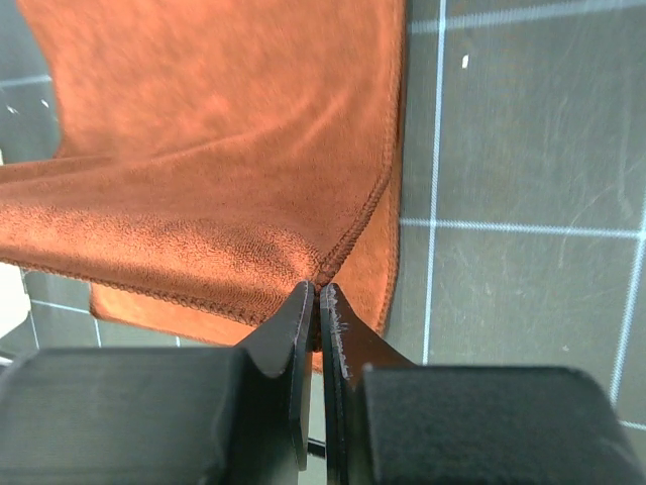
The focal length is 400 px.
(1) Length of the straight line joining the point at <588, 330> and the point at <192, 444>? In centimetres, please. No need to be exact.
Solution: ~25cm
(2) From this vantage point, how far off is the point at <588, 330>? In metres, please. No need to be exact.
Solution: ~0.22m
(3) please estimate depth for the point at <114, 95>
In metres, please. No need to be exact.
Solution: ~0.31m
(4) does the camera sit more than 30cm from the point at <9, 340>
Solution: yes
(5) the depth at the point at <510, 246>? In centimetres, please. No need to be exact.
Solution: ~22cm
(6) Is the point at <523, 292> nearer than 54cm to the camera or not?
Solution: yes
